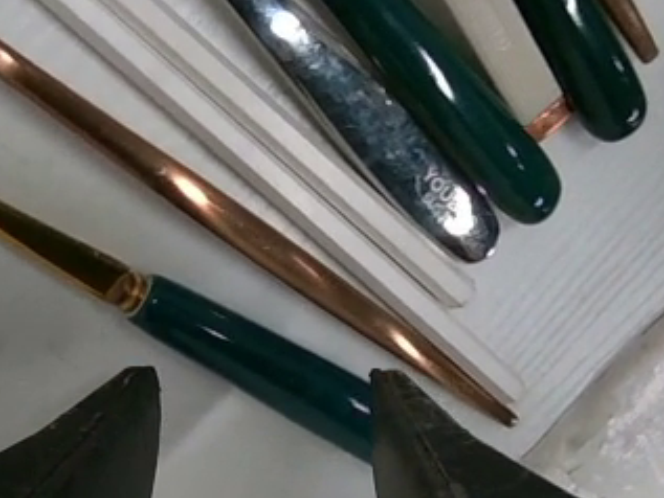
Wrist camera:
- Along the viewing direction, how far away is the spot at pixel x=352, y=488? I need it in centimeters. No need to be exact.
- Depth: 19 centimeters.
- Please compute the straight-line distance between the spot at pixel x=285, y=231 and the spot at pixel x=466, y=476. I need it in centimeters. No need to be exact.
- Around 8 centimeters, point to point.
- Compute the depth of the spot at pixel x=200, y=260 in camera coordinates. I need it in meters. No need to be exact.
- Somewhere near 0.16 meters.
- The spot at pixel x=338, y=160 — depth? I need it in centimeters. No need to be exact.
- 16 centimeters or so.
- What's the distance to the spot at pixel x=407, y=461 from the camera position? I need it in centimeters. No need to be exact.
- 10 centimeters from the camera.
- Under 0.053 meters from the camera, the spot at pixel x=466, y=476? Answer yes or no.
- No.
